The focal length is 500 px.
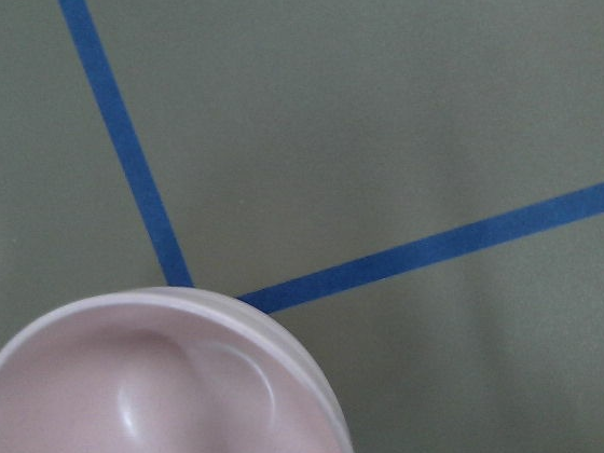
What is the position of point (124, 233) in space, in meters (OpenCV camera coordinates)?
(-0.070, 0.003, 0.196)

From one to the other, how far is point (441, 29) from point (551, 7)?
0.036 meters

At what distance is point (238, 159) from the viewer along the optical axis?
7.39 inches

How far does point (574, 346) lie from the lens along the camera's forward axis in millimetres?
187

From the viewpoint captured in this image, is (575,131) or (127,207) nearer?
(575,131)

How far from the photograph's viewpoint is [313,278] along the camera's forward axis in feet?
0.627

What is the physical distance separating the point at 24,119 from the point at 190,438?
0.142 metres

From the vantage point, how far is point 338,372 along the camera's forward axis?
0.194 meters

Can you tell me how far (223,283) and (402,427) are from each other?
3.50 inches

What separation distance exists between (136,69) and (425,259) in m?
0.131

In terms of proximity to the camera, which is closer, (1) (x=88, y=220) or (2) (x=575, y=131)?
(2) (x=575, y=131)

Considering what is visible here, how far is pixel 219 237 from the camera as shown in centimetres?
19.3

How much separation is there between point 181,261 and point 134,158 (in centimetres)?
4.5

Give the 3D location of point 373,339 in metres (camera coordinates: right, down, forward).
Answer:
(0.027, 0.043, 0.191)

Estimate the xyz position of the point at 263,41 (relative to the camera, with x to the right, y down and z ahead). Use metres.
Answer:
(-0.014, -0.068, 0.181)

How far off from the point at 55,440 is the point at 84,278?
0.060m

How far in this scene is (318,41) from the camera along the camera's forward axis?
0.587 ft

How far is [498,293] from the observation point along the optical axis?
18.7cm

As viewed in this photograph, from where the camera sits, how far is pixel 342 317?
19.2cm

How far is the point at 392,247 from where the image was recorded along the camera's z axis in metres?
0.186
